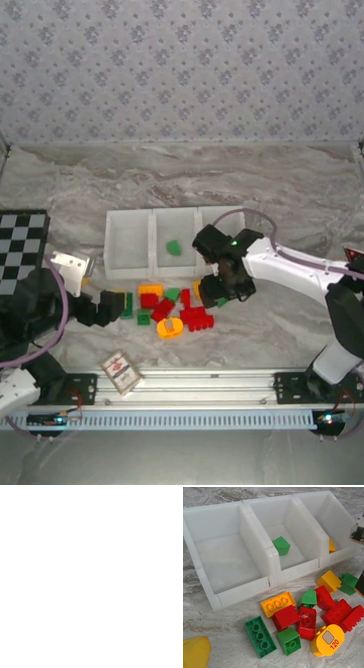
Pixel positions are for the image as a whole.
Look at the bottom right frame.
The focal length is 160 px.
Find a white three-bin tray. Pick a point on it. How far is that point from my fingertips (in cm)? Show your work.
Where the fingertips would meet: at (288, 644), depth ≈ 9.3 cm
White three-bin tray: at (242, 590), depth ≈ 27.1 cm
Forward = object depth - fingertip depth = 27.1 - 9.3 = 17.8 cm
Right of the fingertips ≈ -7.7 cm
Down from the fingertips ≈ -2.5 cm
Total distance = √(forward² + right² + down²) = √(17.8² + (-7.7)² + (-2.5)²) = 19.6 cm
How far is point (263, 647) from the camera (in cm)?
26.3
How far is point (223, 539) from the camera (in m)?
0.354
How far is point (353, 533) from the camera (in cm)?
27.4
